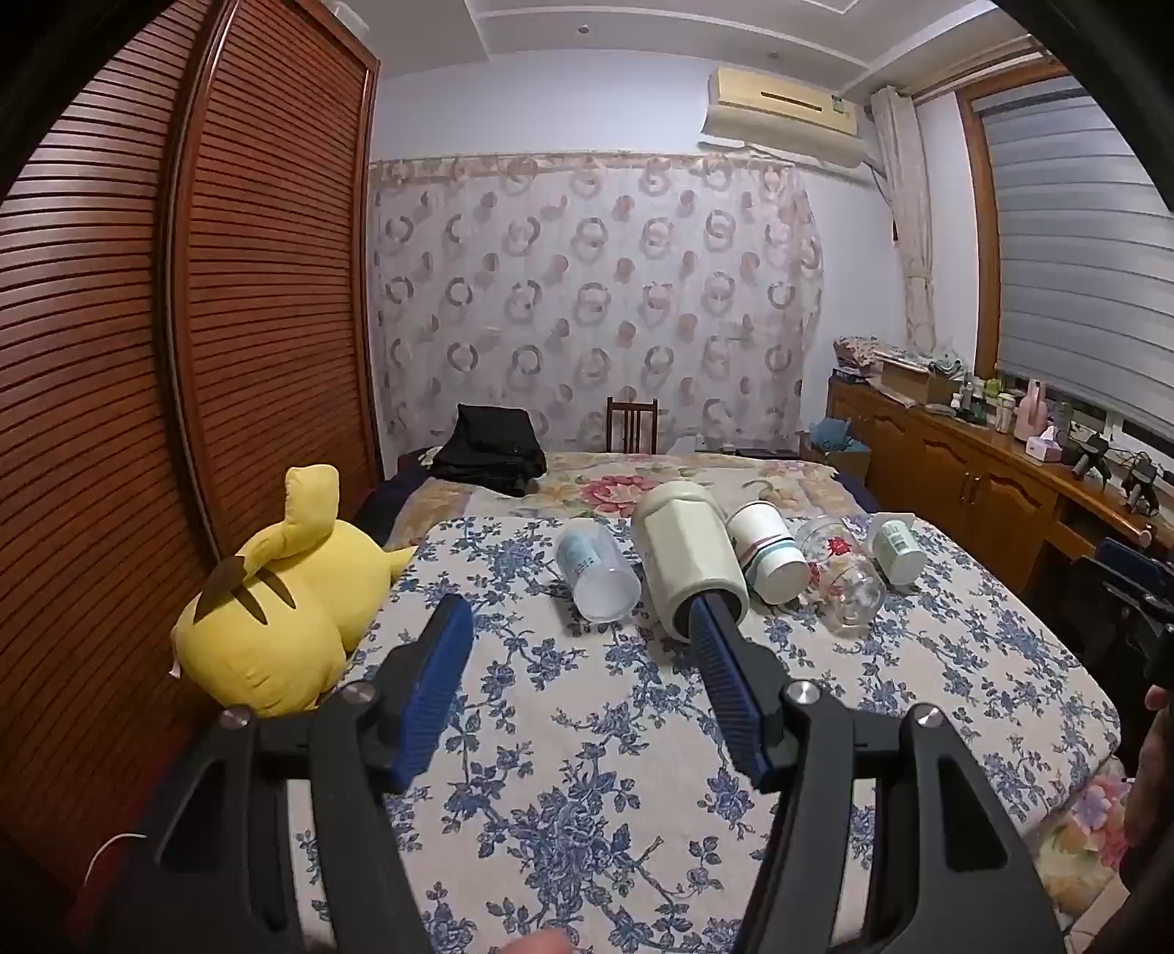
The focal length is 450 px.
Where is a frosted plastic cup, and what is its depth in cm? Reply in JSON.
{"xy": [605, 584], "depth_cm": 35.4}
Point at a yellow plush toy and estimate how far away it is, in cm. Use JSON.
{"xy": [266, 637], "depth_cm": 44.6}
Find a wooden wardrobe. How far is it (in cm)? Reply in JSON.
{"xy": [250, 296], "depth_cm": 64.4}
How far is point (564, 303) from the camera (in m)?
2.015
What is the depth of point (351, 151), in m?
0.883
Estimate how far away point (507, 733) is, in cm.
25.4
